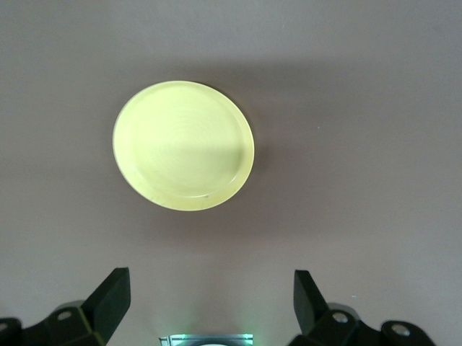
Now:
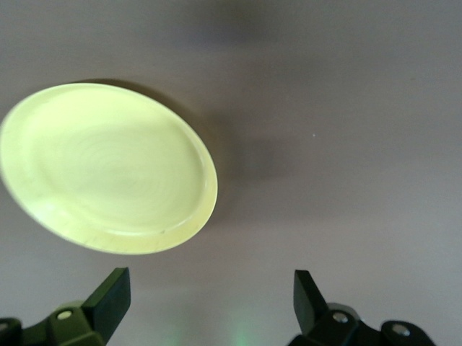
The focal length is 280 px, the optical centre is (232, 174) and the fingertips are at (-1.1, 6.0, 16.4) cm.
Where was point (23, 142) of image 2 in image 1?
[130, 119]
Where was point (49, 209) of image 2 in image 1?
[132, 170]
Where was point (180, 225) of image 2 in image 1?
[221, 190]
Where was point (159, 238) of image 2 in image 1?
[204, 201]
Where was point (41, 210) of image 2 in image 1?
[127, 170]
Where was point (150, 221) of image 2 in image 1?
[199, 187]
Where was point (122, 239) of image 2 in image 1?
[177, 199]
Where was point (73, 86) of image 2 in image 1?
[176, 82]
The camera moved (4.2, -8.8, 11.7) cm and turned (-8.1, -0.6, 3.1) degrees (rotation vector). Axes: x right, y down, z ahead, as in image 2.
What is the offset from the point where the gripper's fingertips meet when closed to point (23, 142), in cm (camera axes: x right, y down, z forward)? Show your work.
In image 1: (130, 119)
Lens distortion: small
Without the rotation = (130, 119) rotated by (8.1, 0.6, -3.1) degrees = (126, 83)
Shift in x = 126 - 23 = 103 px
Pixels from centre = 126 - 232 = -106 px
Depth = (focal length × move right - pixels from centre × move ahead) / shift = (280 × 4.2 - (-106) × 11.7) / 103 = (1176 - (-1240.2)) / 103 = 2416.2 / 103 = 23.5 cm
Right of the camera ≈ -17.8 cm
Down from the camera ≈ -2.7 cm
Offset = (right, down, depth) - fingertips = (-17.8, -2.7, 23.5) - (-1.1, 6.0, 16.4) = (-16.7, -8.7, 7.1) cm
If I closed now, would that point be between the fingertips? no
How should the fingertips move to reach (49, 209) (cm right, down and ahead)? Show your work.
In image 1: (132, 170)
Lens distortion: small
Without the rotation = (132, 170) rotated by (8.1, 0.6, -3.1) degrees = (133, 136)
Shift in x = 133 - 49 = 84 px
Pixels from centre = 133 - 232 = -99 px
Depth = (focal length × move right - pixels from centre × move ahead) / shift = (280 × 4.2 - (-99) × 11.7) / 84 = (1176 - (-1158.3)) / 84 = 2334.3 / 84 = 27.8 cm
Right of the camera ≈ -18.4 cm
Down from the camera ≈ 3.6 cm
Offset = (right, down, depth) - fingertips = (-18.4, 3.6, 27.8) - (-1.1, 6.0, 16.4) = (-17.3, -2.4, 11.4) cm
If I closed now, would that point be between the fingertips? no
